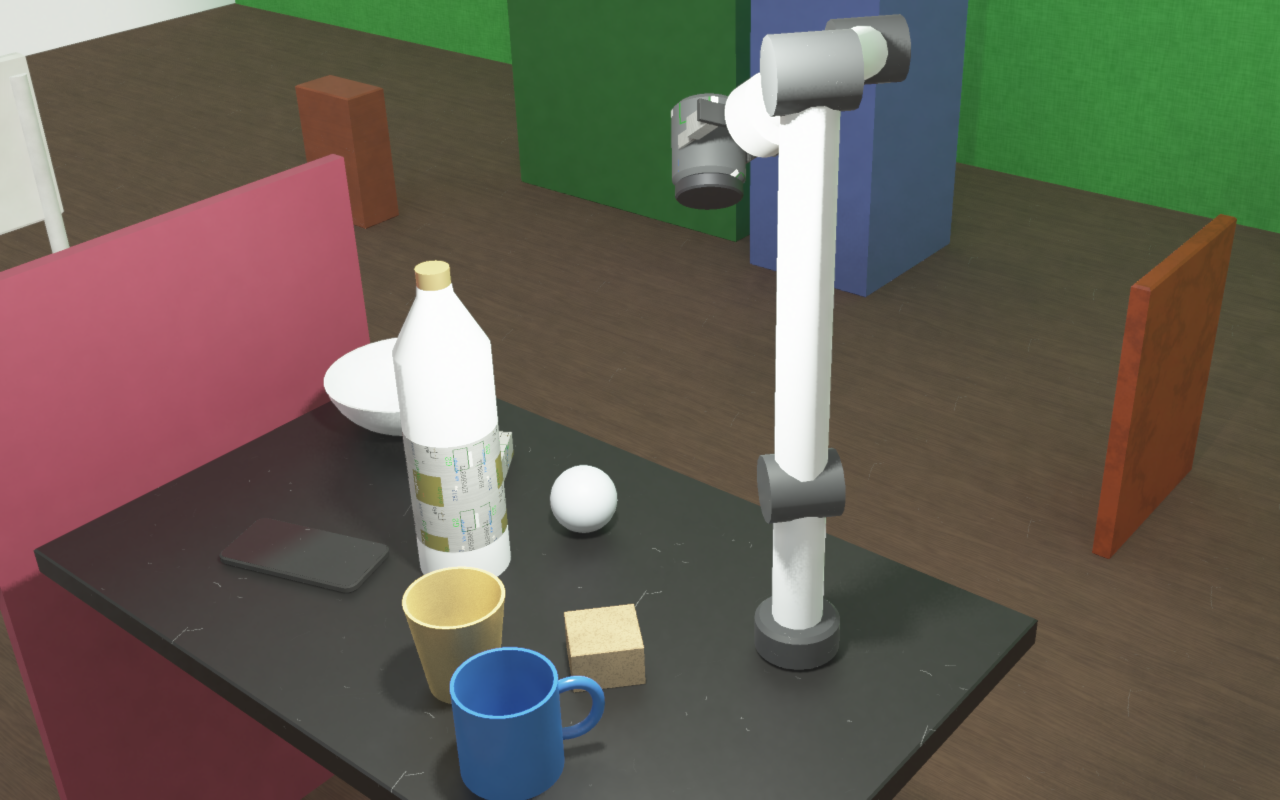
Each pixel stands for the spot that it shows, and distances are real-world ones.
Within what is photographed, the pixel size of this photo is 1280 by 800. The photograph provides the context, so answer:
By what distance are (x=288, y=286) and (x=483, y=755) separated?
31.12 inches

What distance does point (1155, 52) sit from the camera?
3588 mm

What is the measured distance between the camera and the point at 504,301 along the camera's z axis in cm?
337.1

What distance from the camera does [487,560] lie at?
1348 millimetres

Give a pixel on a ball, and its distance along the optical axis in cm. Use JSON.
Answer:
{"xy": [583, 499], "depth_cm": 138.3}

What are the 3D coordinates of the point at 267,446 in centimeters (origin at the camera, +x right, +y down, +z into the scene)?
(-41.7, 5.2, 159.4)

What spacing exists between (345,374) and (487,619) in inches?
22.50

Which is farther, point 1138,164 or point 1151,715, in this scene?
point 1138,164

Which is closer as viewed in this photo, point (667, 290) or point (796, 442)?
point (796, 442)

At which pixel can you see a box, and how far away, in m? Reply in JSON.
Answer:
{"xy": [605, 646], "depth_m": 1.204}

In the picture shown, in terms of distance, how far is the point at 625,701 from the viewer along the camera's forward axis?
1.20 m

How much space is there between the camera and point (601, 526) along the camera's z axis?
1.41 m

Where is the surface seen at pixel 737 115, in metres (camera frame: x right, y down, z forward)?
(0.091, -0.266, 1.330)

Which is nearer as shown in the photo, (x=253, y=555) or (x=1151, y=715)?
(x=253, y=555)

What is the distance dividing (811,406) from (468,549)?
38.9 centimetres

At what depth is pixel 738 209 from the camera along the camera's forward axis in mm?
3593

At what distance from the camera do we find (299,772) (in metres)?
1.96

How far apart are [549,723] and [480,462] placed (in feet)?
0.95

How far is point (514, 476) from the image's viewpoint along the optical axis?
1.52 metres
